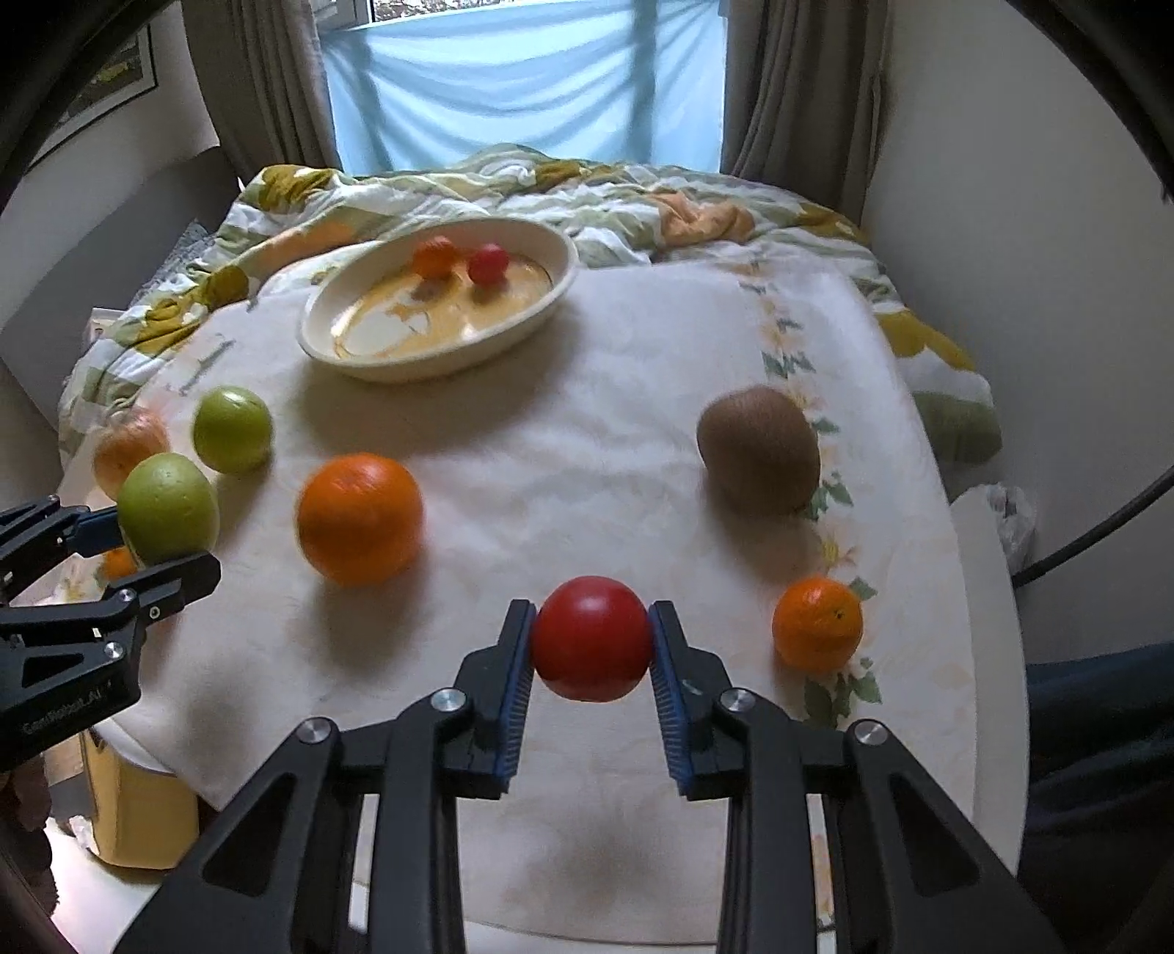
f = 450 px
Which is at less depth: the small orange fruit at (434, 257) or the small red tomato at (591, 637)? small red tomato
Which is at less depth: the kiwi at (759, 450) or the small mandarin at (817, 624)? small mandarin
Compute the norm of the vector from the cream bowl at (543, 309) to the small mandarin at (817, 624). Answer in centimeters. 20.7
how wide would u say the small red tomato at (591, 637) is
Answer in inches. 1.1
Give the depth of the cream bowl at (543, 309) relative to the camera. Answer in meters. 0.235
